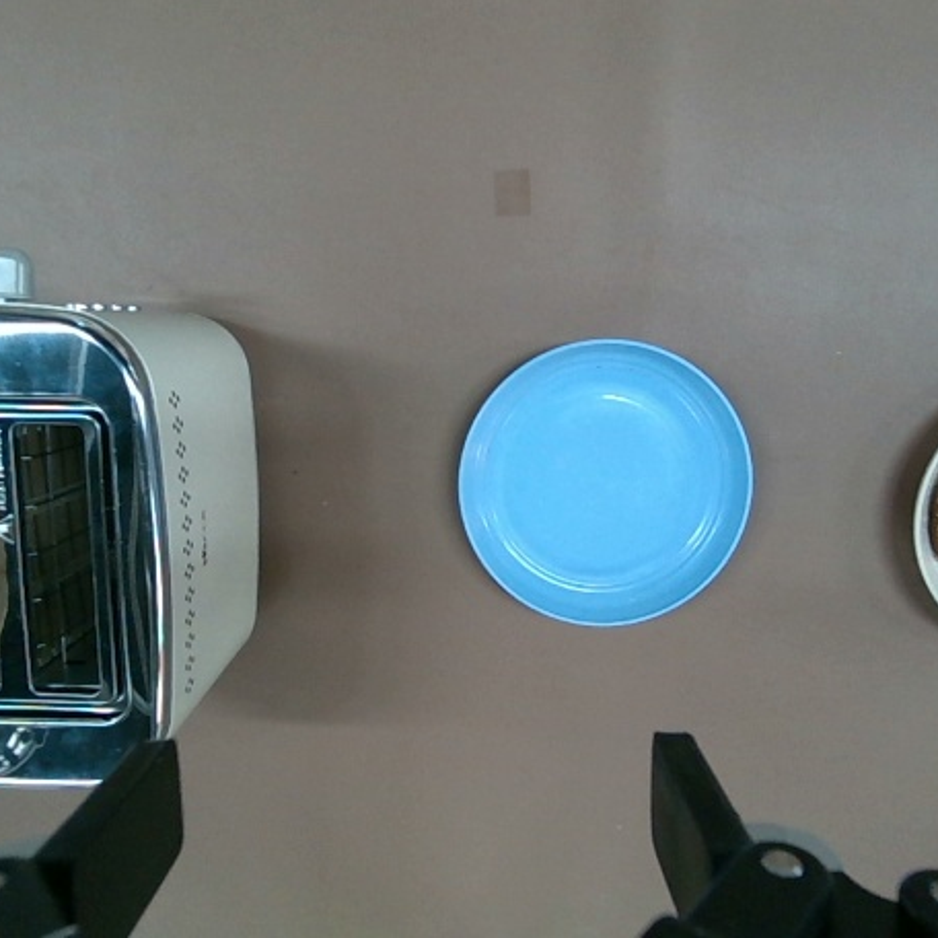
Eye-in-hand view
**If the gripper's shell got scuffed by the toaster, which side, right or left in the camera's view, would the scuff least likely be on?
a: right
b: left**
a

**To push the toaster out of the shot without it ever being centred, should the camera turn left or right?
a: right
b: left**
a

